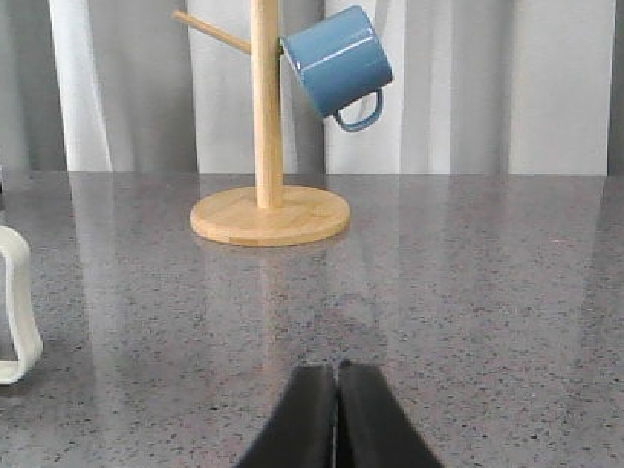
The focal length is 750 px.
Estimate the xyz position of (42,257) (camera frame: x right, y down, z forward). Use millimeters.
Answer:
(-195, 17, 552)

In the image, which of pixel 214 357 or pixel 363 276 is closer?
pixel 214 357

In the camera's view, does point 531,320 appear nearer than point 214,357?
No

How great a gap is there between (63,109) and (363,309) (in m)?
0.460

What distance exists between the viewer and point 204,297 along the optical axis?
483 mm

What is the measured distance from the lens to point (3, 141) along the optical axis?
0.802m

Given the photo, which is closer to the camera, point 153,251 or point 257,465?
point 257,465

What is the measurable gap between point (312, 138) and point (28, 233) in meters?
0.295

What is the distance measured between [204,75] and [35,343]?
44.1 centimetres

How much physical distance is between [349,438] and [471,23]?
690 mm

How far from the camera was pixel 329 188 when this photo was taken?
2.342 ft

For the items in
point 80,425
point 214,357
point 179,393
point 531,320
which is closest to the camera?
point 80,425

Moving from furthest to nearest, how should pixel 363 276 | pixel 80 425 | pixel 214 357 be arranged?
pixel 363 276
pixel 214 357
pixel 80 425

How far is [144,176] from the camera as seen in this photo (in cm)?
76.3

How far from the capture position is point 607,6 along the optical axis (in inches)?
27.53

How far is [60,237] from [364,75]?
0.266 meters

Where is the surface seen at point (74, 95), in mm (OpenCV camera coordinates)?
(-239, -139, 770)

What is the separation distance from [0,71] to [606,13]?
0.599m

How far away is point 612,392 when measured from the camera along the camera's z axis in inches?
14.56

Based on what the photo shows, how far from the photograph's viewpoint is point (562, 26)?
0.710 m

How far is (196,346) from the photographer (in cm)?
42.1

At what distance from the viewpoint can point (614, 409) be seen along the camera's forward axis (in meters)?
0.355

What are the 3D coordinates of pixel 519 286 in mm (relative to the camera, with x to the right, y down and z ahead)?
(136, 35, 491)
